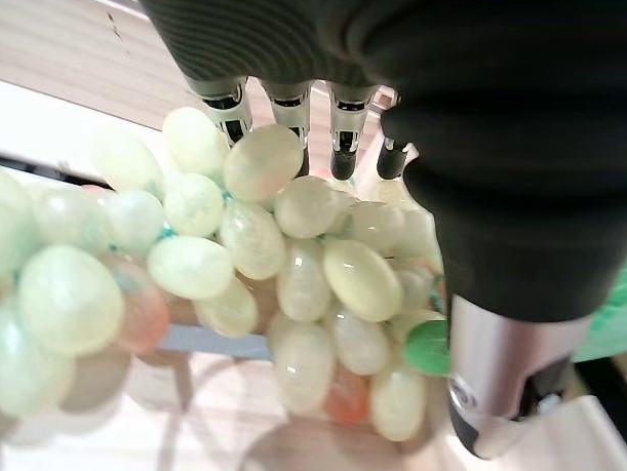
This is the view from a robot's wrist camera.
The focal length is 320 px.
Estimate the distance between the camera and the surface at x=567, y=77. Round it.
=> 4 cm
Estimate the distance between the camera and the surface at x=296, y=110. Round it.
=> 13 cm
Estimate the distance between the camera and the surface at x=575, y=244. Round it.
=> 5 cm
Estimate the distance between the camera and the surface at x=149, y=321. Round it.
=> 11 cm
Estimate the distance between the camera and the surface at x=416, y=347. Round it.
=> 11 cm
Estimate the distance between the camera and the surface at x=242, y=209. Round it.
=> 13 cm
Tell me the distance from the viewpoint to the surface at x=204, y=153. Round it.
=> 13 cm
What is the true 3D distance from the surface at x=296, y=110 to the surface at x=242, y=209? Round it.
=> 4 cm
